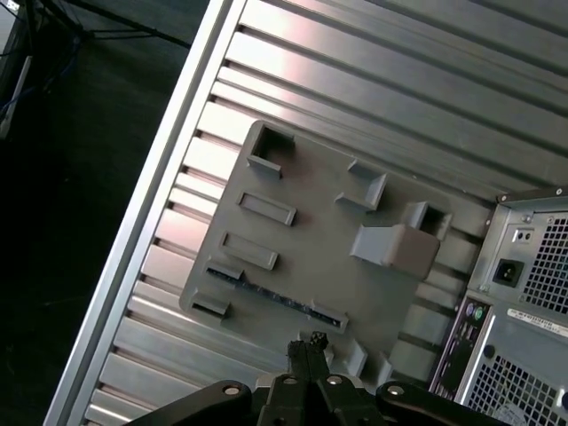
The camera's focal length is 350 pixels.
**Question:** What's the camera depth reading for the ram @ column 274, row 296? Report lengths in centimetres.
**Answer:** About 33.9 centimeters from the camera.

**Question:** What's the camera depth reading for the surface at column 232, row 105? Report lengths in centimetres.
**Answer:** About 36.8 centimeters from the camera.

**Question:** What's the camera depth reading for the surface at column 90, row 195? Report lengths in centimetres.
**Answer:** About 120.8 centimeters from the camera.

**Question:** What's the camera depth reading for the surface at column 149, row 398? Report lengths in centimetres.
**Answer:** About 35.6 centimeters from the camera.

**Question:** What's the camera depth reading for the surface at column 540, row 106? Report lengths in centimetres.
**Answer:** About 36.4 centimeters from the camera.

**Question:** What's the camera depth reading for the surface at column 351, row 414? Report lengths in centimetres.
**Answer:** About 9.2 centimeters from the camera.

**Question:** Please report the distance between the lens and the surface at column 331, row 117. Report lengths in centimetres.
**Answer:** The camera is 36.5 centimeters from the surface at column 331, row 117.

